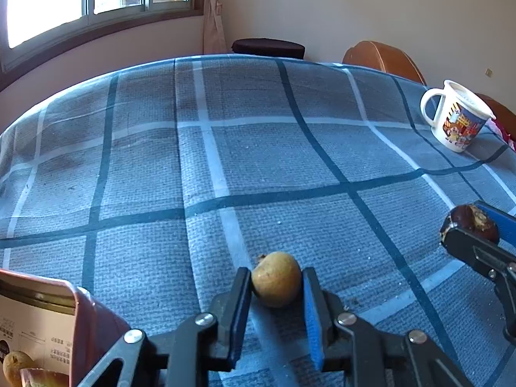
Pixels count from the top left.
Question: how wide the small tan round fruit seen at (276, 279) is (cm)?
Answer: 2.4 centimetres.

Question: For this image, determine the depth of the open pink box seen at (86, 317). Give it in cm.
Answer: 6.0 centimetres.

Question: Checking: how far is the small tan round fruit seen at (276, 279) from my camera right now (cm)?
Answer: 10.5 centimetres.

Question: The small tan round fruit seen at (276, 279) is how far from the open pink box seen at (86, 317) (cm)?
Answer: 8.4 centimetres.

